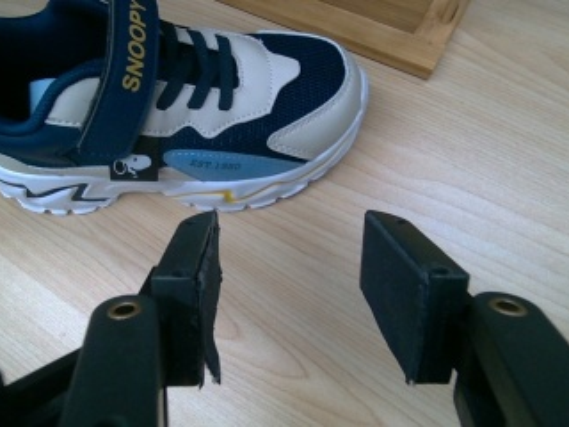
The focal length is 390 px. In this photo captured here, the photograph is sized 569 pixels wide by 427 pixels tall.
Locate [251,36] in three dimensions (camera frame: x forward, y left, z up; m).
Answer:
(0.201, 0.017, 0.093)

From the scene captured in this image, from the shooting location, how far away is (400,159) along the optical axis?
22.7cm

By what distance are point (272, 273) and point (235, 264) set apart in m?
0.021

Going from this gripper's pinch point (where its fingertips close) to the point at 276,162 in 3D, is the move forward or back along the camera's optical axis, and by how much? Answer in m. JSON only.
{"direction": "forward", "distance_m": 0.082}

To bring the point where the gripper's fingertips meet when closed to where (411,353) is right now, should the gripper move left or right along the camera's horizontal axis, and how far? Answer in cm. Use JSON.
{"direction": "right", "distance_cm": 2.4}

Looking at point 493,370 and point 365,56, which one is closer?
point 493,370

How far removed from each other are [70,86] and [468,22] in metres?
0.242

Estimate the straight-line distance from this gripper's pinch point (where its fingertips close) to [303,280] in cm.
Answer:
10.0

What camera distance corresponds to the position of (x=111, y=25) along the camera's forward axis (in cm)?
14.8

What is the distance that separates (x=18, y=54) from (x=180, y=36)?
0.261 feet

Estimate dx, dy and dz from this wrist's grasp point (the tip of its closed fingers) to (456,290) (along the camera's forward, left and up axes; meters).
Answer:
(-0.039, -0.030, -0.006)

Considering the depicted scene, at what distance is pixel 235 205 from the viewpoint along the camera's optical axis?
0.712 feet

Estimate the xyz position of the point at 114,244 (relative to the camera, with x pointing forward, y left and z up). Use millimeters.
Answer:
(220, 100, -18)

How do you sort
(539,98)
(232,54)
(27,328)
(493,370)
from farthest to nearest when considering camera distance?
(539,98) > (27,328) > (232,54) > (493,370)

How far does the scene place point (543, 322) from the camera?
66 millimetres

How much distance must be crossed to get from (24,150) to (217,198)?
0.307ft

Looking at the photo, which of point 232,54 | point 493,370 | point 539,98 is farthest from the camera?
point 539,98

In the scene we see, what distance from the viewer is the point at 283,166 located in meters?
0.198

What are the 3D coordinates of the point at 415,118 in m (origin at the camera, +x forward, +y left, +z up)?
(0.235, -0.077, 0.057)

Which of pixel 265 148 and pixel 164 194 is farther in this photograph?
pixel 164 194

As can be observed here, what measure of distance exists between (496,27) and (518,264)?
152 millimetres

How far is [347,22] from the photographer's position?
24.9 centimetres

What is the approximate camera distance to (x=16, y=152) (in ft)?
0.537

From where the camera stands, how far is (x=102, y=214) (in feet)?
0.745

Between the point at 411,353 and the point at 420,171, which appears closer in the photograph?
the point at 411,353

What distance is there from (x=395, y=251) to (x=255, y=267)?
135mm

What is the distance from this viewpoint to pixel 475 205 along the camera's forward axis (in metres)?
0.216
